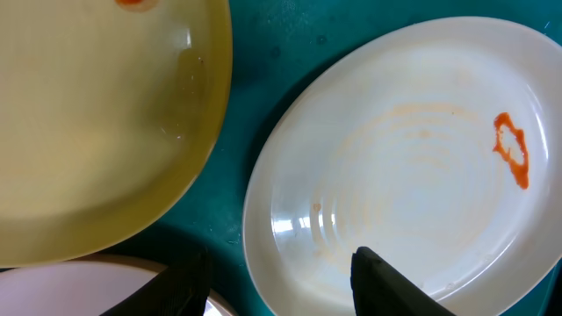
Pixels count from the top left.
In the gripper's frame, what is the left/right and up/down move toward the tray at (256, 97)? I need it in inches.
The alignment correction needed for the tray at (256, 97) in the end effector's frame is 0.4 inches to the left and 1.5 inches up.
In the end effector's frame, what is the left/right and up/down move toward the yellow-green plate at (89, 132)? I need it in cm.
Shift 8.2 centimetres to the left and 2.9 centimetres up.
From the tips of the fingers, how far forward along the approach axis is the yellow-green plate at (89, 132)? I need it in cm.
Approximately 4.3 centimetres.
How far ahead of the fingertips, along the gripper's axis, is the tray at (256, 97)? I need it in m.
0.061 metres forward.
